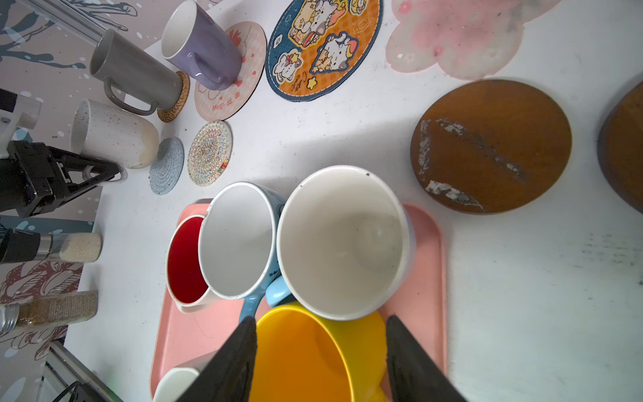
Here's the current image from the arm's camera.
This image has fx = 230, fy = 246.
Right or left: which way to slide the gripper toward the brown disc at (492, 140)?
Right

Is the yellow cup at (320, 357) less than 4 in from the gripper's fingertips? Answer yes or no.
No

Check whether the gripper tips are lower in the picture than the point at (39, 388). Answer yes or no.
No

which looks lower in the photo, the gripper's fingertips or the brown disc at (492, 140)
The gripper's fingertips

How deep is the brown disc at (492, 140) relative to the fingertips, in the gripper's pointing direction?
Approximately 124 mm

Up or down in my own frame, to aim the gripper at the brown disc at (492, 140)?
Up

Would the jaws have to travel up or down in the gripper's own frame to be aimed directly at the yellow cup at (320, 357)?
Down

